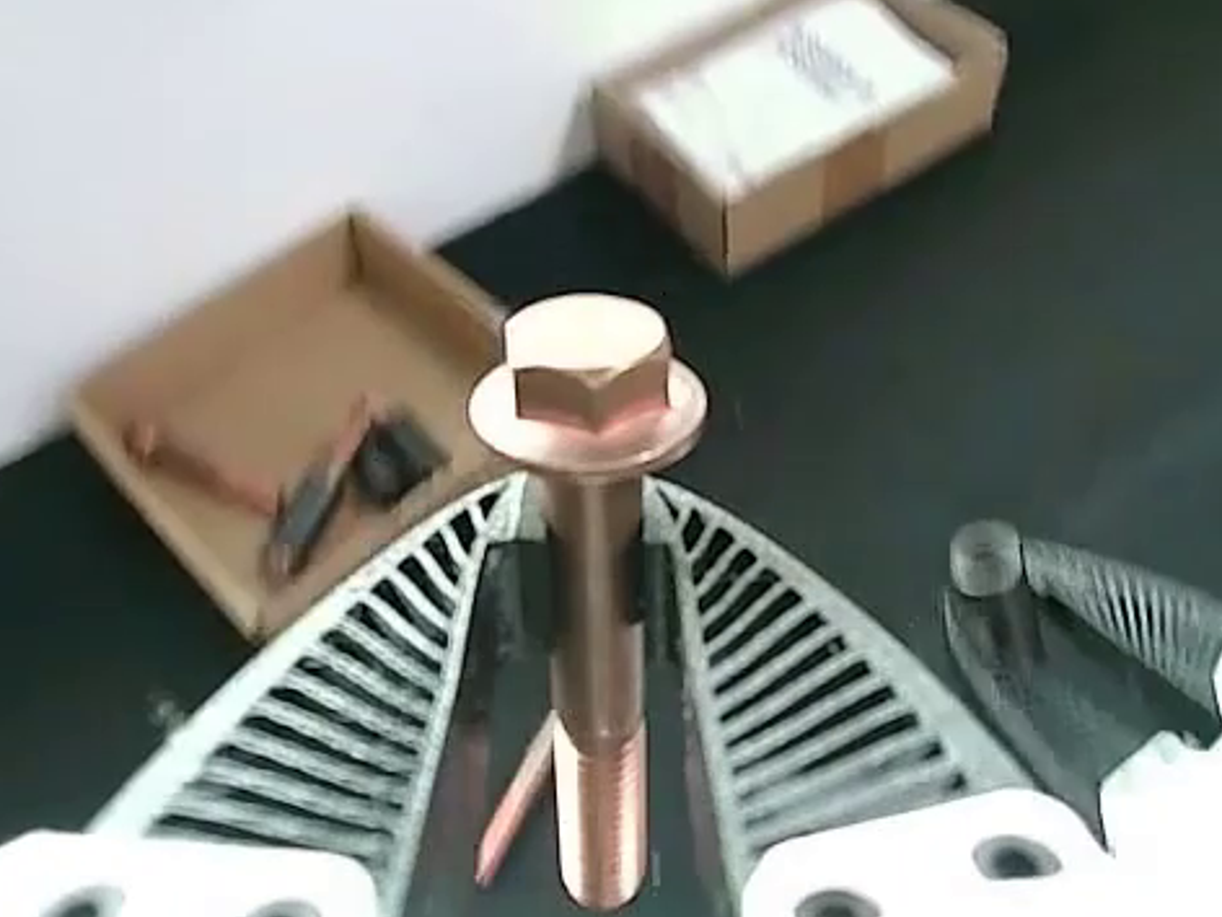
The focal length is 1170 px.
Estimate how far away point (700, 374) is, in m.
0.534
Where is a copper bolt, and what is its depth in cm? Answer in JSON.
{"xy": [601, 433], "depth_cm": 11.0}
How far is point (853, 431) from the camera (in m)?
0.520
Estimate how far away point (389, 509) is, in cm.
47.0
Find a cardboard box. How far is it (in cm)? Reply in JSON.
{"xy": [255, 376], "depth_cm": 50.7}
